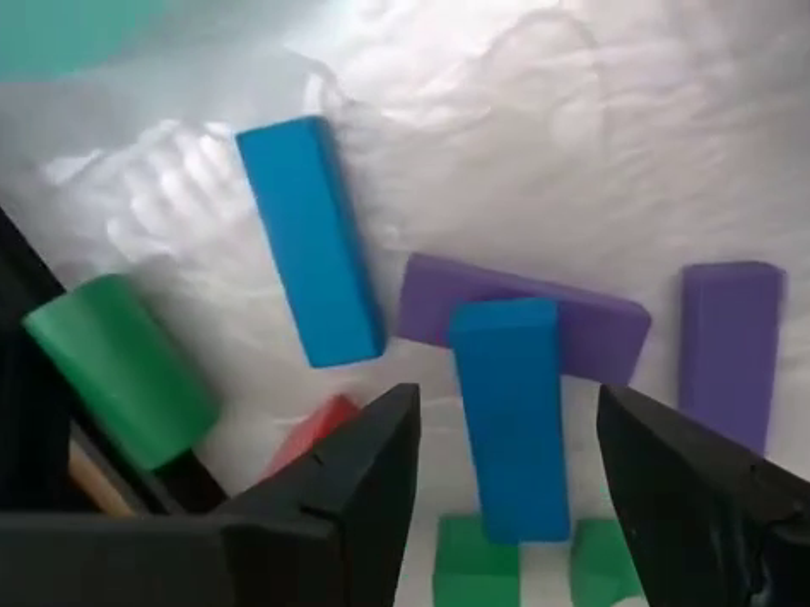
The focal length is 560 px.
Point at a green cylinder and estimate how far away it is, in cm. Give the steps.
Location: (120, 370)
Edges: (68, 293), (189, 450)
Size in the image = sqrt((189 - 68)**2 + (450 - 293)**2) = 198 px
Actual size ~ 6.2 cm
Depth = focal length * actual size / size in the image = 560 * 6.2 / 198 = 17.5 cm
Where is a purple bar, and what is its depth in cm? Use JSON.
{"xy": [607, 325], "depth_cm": 16.9}
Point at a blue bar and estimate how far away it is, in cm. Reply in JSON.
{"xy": [508, 416], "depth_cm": 16.5}
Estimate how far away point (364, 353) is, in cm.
17.8
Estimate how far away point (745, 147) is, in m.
0.162
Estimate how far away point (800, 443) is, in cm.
19.2
